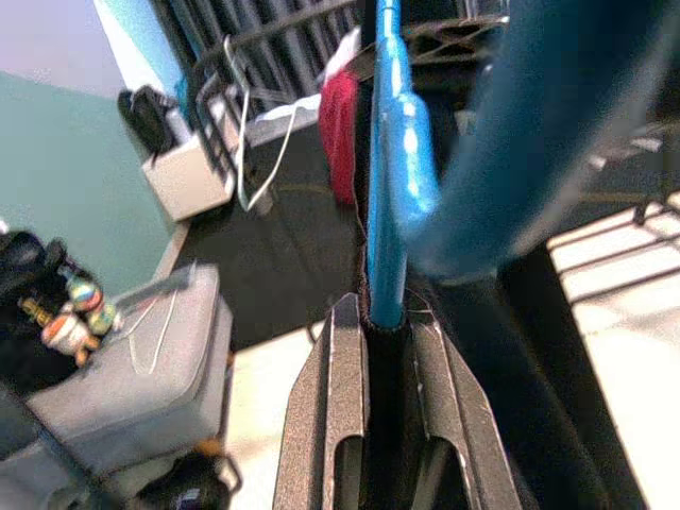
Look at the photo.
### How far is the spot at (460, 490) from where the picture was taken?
approximately 6.0cm

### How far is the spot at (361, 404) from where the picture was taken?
approximately 6.7cm

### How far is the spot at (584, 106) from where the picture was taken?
approximately 4.5cm

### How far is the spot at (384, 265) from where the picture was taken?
approximately 7.4cm

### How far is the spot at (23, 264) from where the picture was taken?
approximately 96.5cm

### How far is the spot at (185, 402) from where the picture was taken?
approximately 91.4cm

